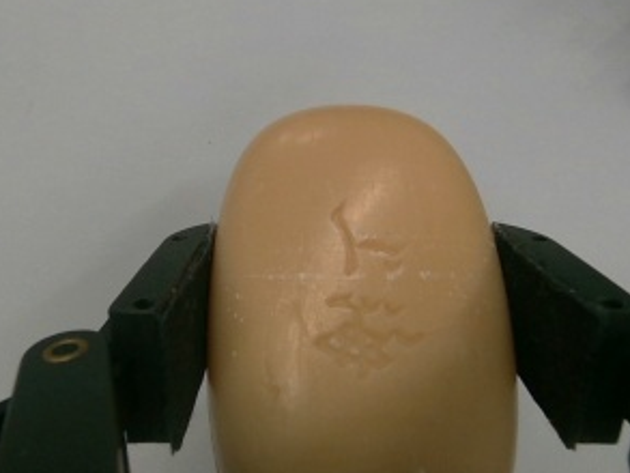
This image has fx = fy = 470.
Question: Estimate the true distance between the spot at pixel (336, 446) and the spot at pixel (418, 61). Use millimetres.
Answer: 186 millimeters

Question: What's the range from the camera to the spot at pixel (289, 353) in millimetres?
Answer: 76 millimeters

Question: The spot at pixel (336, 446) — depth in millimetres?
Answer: 71 millimeters

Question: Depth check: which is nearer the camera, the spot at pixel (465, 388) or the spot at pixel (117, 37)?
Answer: the spot at pixel (465, 388)

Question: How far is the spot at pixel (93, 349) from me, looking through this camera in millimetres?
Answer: 66 millimeters

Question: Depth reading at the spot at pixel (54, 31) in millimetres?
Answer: 215 millimeters

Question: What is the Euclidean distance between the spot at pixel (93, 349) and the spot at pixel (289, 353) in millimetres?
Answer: 29 millimeters

